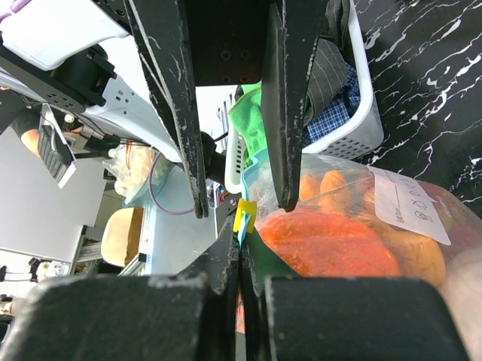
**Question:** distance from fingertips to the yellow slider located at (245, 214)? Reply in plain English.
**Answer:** Close to 1.3 in.

